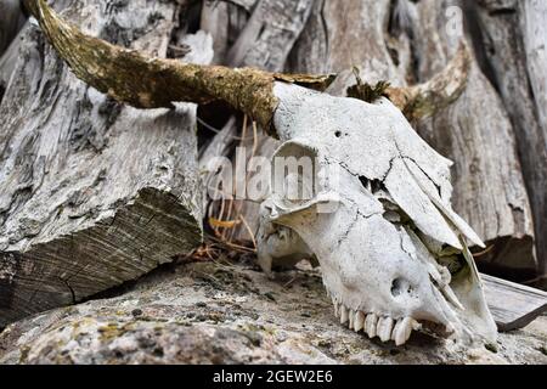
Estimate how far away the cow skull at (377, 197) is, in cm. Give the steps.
Edge pixels: (383, 98), (383, 341)
Actual size ≈ 24.9 cm
Size in the image = 341 − 98 = 243 px
Focal length ≈ 1000 px
Depth = focal length × actual size ÷ size in the image = 1000 × 24.9 ÷ 243 = 102.5 cm
